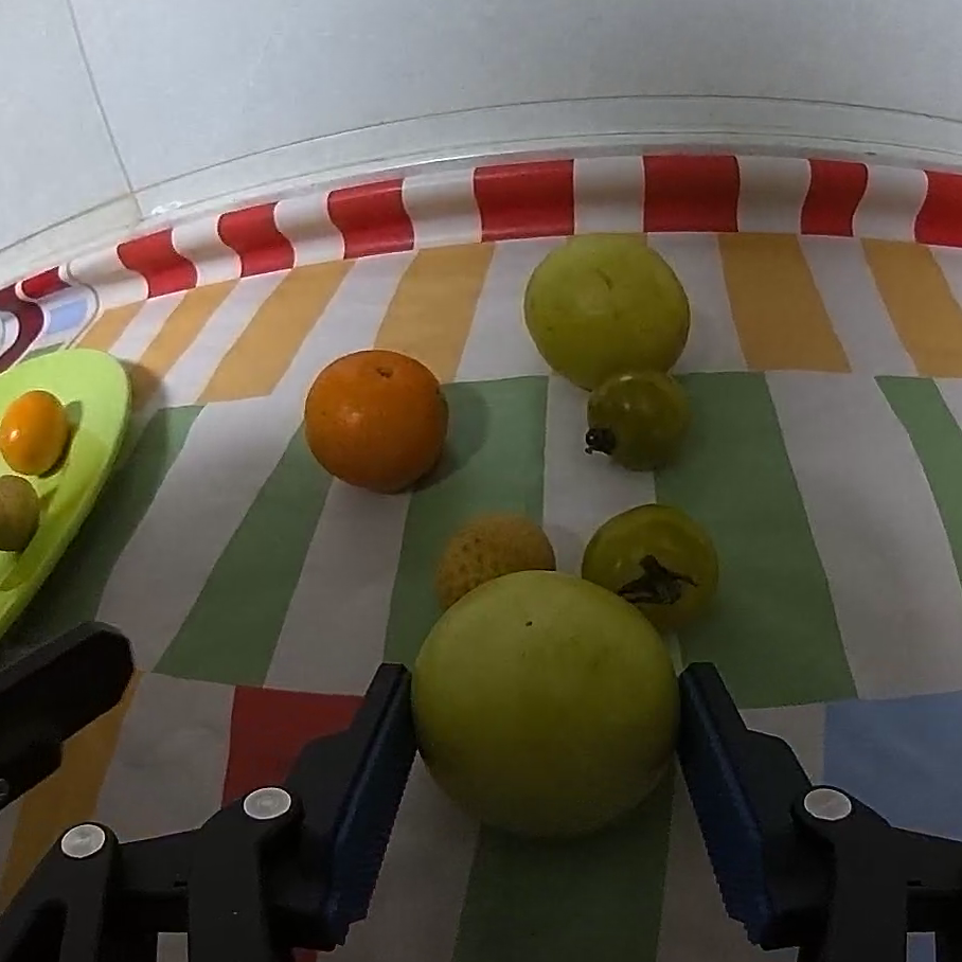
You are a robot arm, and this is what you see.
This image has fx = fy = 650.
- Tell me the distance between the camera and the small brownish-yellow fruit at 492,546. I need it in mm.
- 141mm
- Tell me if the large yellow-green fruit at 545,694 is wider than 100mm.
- no
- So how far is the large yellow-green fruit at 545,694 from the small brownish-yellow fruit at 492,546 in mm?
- 50mm
